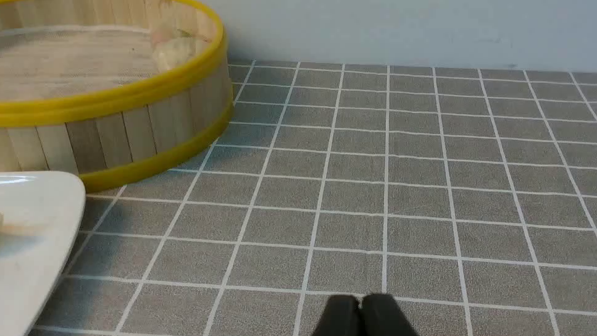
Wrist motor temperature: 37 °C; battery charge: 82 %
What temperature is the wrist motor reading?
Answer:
The wrist motor is reading 37 °C.
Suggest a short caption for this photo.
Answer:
Yellow-rimmed basket on a grey tiled surface
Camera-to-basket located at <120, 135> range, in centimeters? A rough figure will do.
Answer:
The basket located at <120, 135> has a depth from the camera of 37 centimetres.
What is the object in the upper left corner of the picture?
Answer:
It is a round, wooden-looking basket with yellow rims.
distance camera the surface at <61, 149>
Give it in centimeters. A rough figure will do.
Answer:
From the lens, the surface at <61, 149> is about 36 centimetres away.
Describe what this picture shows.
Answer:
A grey surface with a grid of pale lines holds a round yellow-rimmed basket and part of a white dish on the left, with dark gripper tips at the bottom edge and a pale wall behind.
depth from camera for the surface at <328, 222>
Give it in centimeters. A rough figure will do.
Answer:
The depth at the surface at <328, 222> is 35 centimetres.
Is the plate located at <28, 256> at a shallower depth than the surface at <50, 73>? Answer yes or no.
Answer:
Yes.
